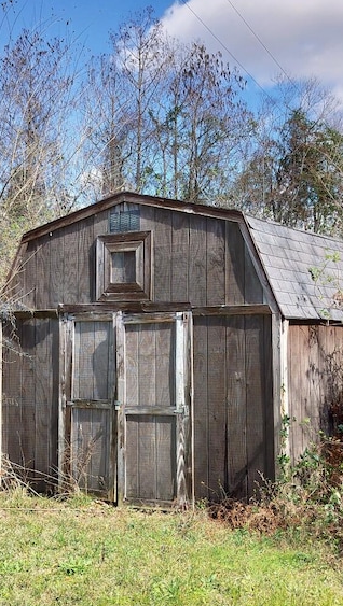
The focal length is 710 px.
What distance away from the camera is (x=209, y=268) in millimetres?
8071

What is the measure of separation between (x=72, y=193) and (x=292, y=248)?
10142 millimetres

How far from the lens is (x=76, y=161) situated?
59.1 feet

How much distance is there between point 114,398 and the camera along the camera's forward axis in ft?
28.4

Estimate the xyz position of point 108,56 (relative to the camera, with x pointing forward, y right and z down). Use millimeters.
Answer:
(20532, -1818, -7121)

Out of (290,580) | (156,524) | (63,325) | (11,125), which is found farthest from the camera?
(11,125)

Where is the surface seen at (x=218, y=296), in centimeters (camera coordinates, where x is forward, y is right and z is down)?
(797, 52, -7)

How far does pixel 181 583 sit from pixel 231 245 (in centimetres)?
385

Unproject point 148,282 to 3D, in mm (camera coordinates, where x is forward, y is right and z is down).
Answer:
(8522, -277, -246)

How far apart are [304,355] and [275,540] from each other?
2164 mm

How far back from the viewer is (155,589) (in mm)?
5131

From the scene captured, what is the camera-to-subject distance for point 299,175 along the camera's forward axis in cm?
2007

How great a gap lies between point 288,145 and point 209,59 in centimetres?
343

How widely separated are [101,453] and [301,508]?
2775 mm

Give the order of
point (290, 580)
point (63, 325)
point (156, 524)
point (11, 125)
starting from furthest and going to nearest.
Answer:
point (11, 125)
point (63, 325)
point (156, 524)
point (290, 580)

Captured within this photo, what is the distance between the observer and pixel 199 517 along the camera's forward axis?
7.51 m

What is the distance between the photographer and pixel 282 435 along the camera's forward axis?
7.40 m

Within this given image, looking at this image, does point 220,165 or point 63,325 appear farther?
point 220,165

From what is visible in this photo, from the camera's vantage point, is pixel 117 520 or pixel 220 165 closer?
pixel 117 520

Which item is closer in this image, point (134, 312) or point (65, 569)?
point (65, 569)

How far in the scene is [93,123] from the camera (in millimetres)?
19334

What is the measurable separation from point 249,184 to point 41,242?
473 inches

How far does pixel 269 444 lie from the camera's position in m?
7.49
